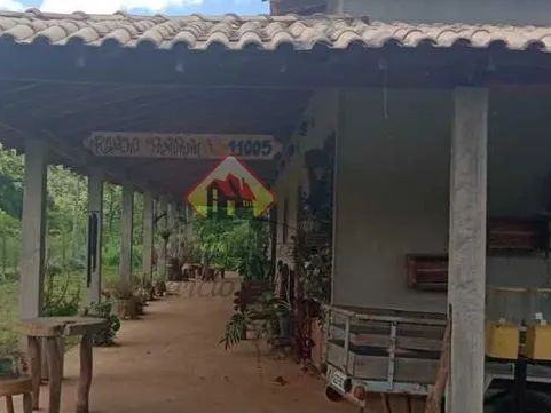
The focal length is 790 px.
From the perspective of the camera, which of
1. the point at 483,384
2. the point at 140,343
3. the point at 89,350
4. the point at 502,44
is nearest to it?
the point at 502,44

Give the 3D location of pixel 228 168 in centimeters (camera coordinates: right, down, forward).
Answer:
(-79, -63, 1325)

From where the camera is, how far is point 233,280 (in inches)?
860

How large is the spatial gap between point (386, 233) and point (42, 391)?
12.5ft

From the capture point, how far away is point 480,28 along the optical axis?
4946mm

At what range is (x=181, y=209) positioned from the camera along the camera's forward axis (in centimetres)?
2873

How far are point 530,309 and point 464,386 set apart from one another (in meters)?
1.03

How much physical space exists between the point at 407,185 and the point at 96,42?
3.72 meters

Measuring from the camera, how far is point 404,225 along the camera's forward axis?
287 inches

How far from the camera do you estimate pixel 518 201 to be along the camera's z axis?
7.15 meters

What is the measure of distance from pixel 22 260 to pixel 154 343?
344 cm

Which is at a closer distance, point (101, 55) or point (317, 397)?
point (101, 55)

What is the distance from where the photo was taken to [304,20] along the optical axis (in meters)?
5.88

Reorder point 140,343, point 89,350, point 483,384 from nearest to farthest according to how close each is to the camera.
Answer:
point 483,384 → point 89,350 → point 140,343

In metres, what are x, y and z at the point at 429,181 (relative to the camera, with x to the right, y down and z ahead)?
(1.39, -0.23, 7.26)

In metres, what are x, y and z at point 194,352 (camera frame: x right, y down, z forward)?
(-1.11, 2.00, 10.68)

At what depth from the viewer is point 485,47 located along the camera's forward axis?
14.4ft

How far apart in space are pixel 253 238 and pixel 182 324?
5.69m

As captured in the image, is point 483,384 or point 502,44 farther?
point 483,384

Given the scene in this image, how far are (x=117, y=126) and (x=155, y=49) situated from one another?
4420 mm

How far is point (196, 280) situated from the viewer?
72.6 ft

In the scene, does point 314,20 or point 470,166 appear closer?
point 470,166

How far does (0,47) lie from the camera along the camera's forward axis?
14.6ft
